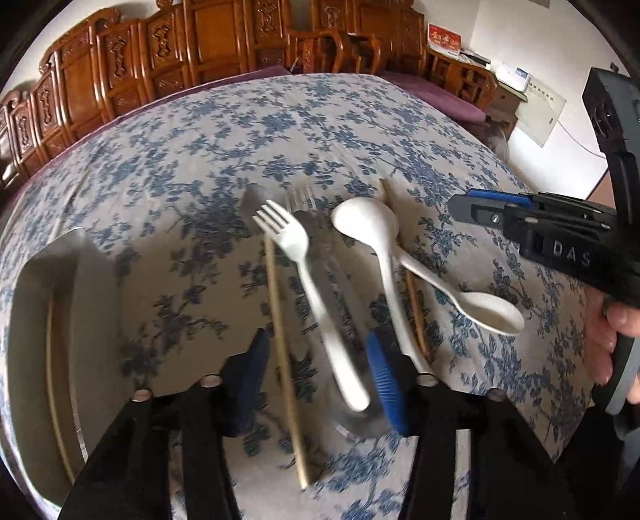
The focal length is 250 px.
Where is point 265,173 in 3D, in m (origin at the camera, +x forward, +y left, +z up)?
(0.231, 0.055, 0.100)

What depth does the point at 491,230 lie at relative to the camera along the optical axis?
21.6 centimetres

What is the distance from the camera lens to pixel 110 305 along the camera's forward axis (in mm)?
143

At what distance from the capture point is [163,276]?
6.50 inches

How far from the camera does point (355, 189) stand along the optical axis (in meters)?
0.226

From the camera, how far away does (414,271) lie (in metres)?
0.174

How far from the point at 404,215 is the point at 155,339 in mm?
228

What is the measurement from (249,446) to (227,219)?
6.83 inches

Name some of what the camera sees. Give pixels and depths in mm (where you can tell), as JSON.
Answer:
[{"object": "white fork", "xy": [296, 248], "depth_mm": 172}, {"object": "metal tray", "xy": [40, 320]}]

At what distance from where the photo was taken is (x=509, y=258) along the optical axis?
198 millimetres

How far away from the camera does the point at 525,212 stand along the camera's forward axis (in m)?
0.087

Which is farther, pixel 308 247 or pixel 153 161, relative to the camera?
pixel 153 161

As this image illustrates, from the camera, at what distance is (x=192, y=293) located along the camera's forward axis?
0.160m

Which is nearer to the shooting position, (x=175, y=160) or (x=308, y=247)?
(x=308, y=247)

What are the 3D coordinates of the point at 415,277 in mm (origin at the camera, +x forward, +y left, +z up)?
(178, -73, -4)

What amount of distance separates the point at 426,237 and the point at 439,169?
13.0 cm

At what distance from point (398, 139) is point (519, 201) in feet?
0.728

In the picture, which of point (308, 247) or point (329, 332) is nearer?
point (329, 332)
